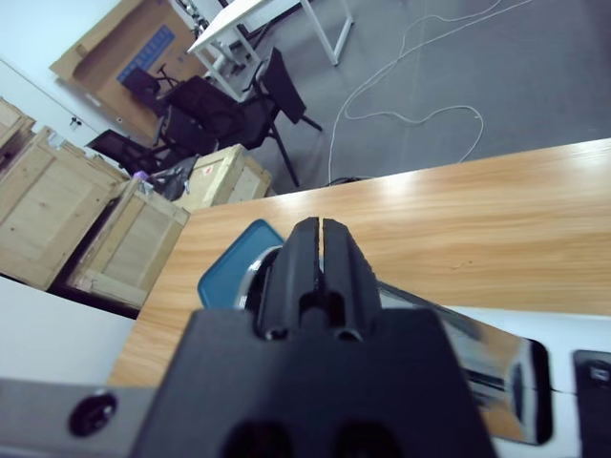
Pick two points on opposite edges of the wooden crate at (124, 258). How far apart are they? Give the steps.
Real size ≈ 41.0 cm
Edges: (101, 297), (160, 195)
Apparent size = √((160 − 101)² + (297 − 195)²) = 118 px
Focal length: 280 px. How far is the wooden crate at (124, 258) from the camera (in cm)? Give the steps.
Distance from the camera = focal length × real size ÷ apparent size = 280 × 41.0 ÷ 118 = 97.3 cm
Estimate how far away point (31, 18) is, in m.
2.468
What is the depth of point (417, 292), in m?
0.418
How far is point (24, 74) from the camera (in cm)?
246.2
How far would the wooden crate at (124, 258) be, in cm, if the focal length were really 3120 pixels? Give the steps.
Distance from the camera = focal length × real size ÷ apparent size = 3120 × 41.0 ÷ 118 = 1084.1 cm
